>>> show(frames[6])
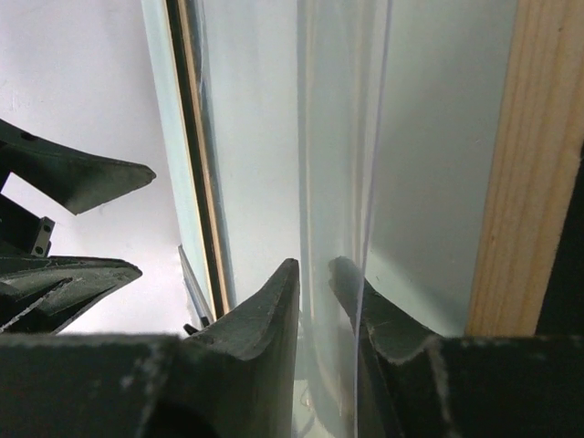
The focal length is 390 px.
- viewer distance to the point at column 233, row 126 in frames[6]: 27.9 cm
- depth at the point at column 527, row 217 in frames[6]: 6.3 cm
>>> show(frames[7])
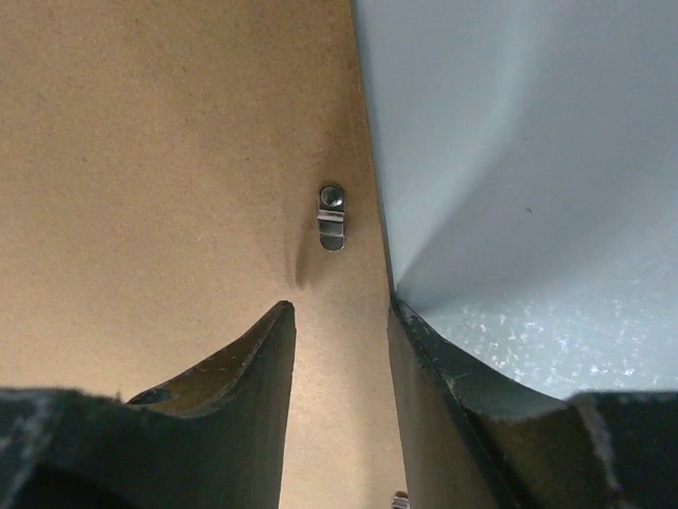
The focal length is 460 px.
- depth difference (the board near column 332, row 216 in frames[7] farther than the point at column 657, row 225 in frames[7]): 3.8 cm
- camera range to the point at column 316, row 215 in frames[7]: 12.8 cm
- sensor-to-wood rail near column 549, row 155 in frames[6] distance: 5.8 cm
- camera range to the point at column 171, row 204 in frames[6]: 78.1 cm
